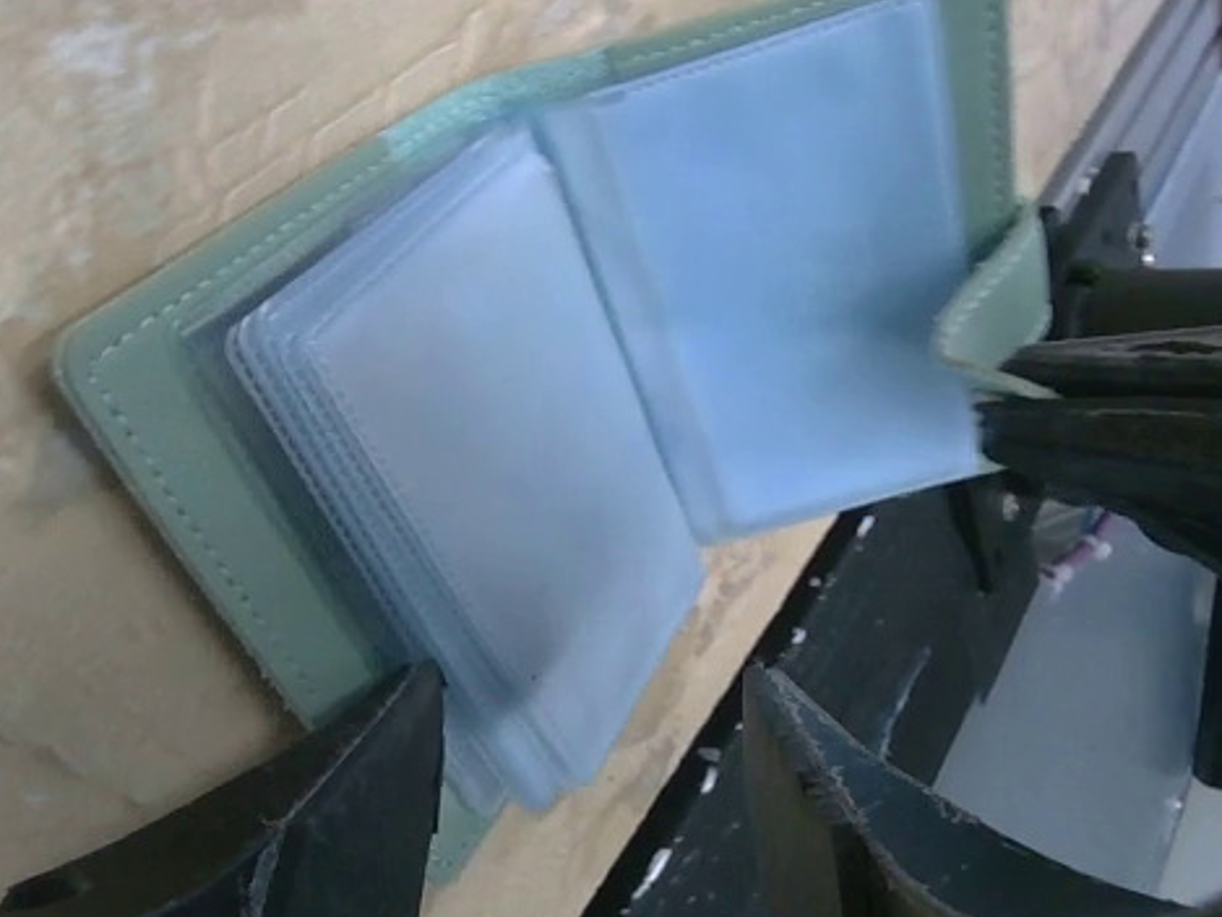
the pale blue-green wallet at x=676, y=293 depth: 6.6 in
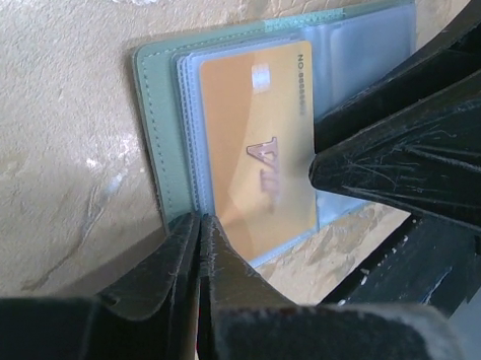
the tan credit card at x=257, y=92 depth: 5.9 in
